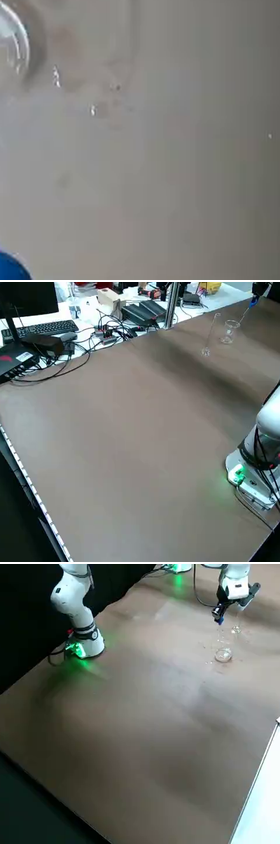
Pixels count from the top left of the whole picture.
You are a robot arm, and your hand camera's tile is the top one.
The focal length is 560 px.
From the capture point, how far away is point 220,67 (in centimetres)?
38.6

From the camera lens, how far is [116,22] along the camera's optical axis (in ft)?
1.230

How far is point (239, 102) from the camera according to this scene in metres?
0.394

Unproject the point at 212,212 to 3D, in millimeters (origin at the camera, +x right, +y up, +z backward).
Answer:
(50, -52, -420)

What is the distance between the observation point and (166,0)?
0.371 m

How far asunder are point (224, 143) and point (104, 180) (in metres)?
0.089

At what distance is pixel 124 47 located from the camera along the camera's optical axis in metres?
0.381

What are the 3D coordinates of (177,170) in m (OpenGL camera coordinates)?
(0.026, -0.022, -0.410)

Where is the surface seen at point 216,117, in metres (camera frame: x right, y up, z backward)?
(0.051, 0.016, -0.397)

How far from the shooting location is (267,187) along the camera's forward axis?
41.4 cm

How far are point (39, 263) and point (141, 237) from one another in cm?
8.4

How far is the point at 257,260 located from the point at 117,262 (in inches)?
4.02

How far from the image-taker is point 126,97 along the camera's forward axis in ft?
1.286

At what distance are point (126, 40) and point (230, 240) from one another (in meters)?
0.166

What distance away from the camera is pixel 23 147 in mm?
404

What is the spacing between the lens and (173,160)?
1.336 feet
